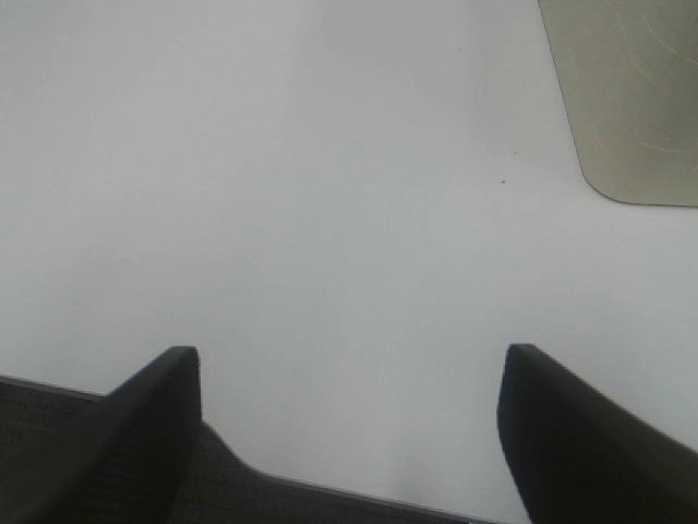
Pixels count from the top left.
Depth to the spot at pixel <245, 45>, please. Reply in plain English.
The camera sees the spot at pixel <245, 45> at a depth of 47.1 cm.
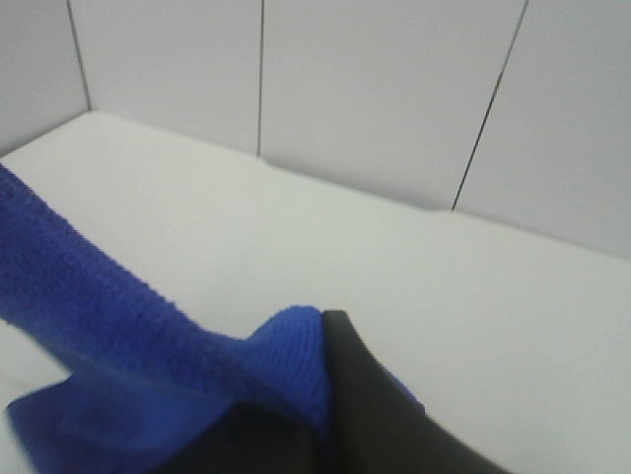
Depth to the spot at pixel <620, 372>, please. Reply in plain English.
The camera sees the spot at pixel <620, 372> at a depth of 60.3 cm.
